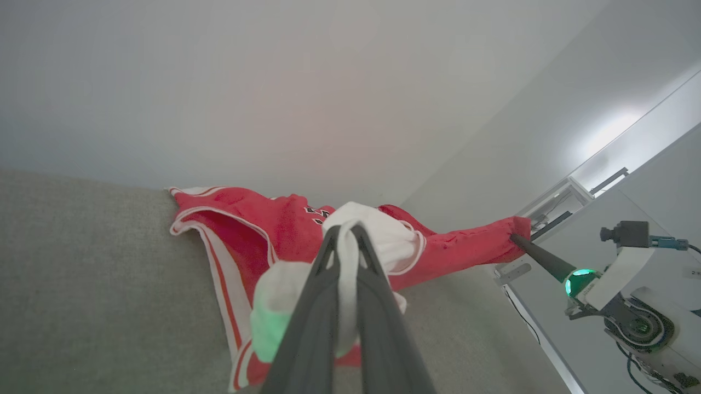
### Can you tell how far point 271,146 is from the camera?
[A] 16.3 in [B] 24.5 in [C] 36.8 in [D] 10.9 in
[A] 16.3 in

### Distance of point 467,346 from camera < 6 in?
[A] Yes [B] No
[B] No

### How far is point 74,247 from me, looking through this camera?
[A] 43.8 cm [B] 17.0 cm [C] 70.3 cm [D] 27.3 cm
[B] 17.0 cm

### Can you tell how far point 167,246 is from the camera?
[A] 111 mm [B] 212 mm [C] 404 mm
[B] 212 mm

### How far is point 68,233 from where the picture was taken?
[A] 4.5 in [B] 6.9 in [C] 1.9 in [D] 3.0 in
[B] 6.9 in

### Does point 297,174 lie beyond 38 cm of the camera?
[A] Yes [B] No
[A] Yes

